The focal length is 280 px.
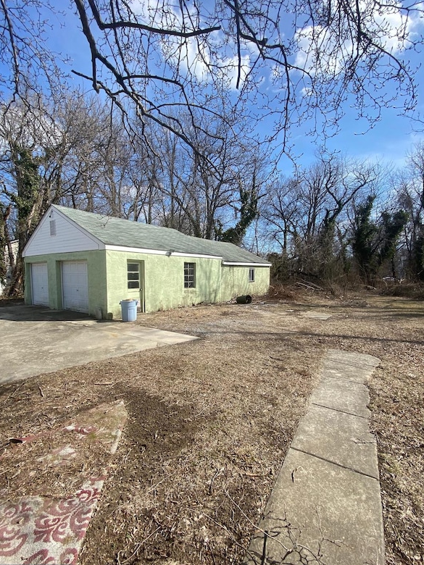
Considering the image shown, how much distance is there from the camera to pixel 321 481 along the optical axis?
7.39 feet

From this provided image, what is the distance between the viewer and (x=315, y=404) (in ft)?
12.0

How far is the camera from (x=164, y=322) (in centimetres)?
947

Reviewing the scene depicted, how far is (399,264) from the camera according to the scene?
2805cm

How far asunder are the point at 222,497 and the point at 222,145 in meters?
4.23

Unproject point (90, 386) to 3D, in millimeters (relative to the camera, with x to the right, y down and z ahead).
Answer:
(-1789, 1527, 4011)

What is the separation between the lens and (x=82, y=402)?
3506mm

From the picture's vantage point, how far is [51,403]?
11.4 ft

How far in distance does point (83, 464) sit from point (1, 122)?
558cm

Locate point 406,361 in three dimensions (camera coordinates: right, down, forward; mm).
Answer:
(3834, 1575, 5600)

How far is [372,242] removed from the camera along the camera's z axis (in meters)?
26.4

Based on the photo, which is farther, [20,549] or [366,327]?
[366,327]

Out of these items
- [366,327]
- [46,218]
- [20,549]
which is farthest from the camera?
[46,218]

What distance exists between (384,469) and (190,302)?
11704mm

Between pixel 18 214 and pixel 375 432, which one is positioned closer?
pixel 375 432

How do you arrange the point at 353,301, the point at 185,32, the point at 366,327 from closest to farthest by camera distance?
the point at 185,32 < the point at 366,327 < the point at 353,301

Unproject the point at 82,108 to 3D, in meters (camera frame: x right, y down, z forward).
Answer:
(-2.79, -3.76, 6.04)

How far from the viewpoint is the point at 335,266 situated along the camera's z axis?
23270 millimetres

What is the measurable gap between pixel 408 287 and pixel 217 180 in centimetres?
2061

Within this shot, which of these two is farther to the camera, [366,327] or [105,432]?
[366,327]

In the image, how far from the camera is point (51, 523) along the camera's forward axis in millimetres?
1791

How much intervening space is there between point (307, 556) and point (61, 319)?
32.6 feet

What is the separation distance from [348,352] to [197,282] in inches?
354
